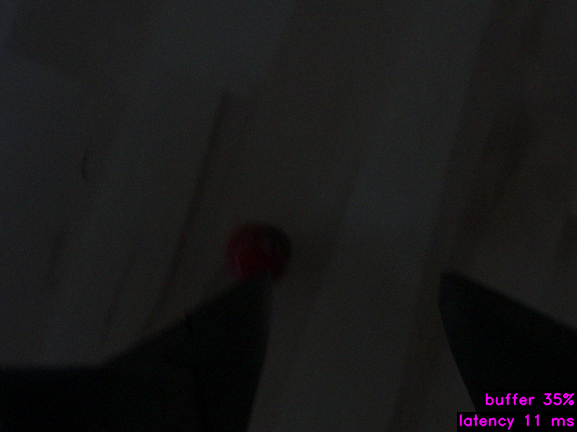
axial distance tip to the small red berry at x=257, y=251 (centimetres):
2.4
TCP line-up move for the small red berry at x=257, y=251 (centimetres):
left: 3.2, up: 0.0
